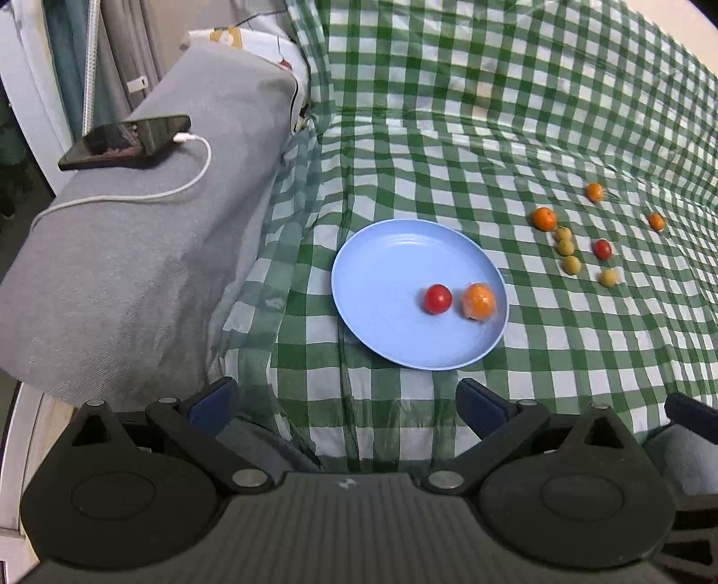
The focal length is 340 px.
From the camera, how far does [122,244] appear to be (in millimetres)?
212

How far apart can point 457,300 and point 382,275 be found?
90 mm

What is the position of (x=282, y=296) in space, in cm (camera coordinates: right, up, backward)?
(-6.9, 0.4, -33.5)

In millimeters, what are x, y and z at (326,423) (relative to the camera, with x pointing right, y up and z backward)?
(-21, -111, -287)

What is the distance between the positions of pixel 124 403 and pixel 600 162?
3.036 ft

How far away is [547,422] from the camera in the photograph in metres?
0.081

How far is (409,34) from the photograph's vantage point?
0.478m

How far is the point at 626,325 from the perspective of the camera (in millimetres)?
356

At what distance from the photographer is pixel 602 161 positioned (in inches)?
22.67

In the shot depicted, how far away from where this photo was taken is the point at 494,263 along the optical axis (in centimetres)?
40.7

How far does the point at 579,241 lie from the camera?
0.443 metres

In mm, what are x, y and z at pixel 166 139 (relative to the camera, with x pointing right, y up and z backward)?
(-167, 147, -246)

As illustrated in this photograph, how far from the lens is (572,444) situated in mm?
63

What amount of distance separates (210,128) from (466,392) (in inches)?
13.66

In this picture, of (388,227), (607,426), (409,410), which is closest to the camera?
(607,426)

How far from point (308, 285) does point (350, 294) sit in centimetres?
4.8

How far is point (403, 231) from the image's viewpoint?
40.6 cm

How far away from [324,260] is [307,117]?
34.7 cm

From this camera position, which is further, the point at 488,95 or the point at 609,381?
the point at 488,95

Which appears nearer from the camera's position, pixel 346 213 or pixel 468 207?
pixel 346 213

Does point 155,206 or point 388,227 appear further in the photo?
point 388,227

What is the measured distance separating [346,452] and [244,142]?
0.349 m

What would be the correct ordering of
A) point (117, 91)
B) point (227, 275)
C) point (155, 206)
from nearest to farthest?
point (155, 206) → point (227, 275) → point (117, 91)
